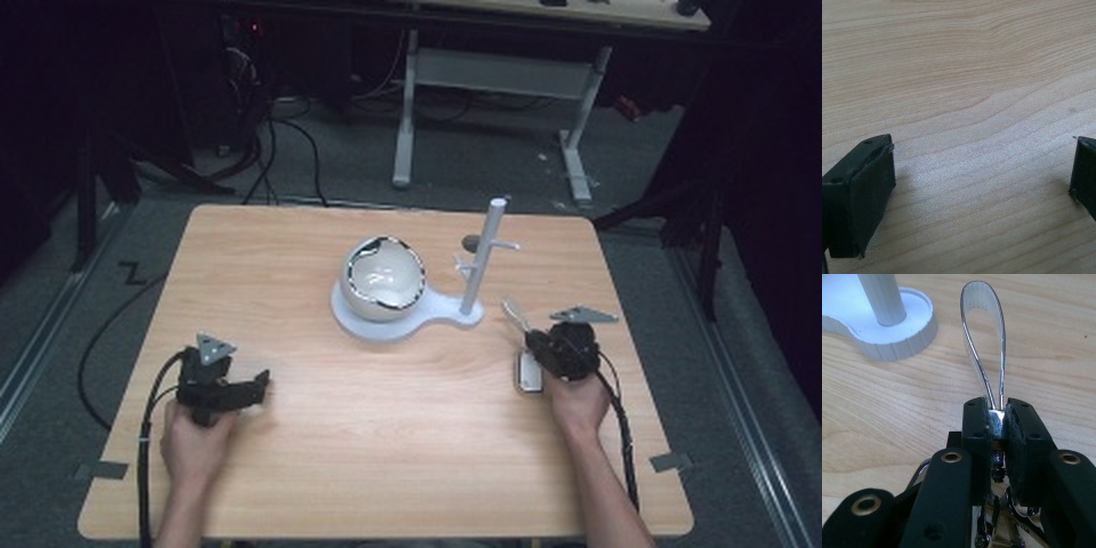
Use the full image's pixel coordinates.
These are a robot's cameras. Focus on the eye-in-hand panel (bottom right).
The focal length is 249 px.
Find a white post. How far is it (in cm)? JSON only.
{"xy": [881, 296], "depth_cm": 14.9}
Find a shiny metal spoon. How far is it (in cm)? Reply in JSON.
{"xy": [983, 328], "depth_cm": 17.9}
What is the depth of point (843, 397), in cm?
15.2
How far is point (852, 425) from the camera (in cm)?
14.2
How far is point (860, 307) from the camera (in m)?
0.175
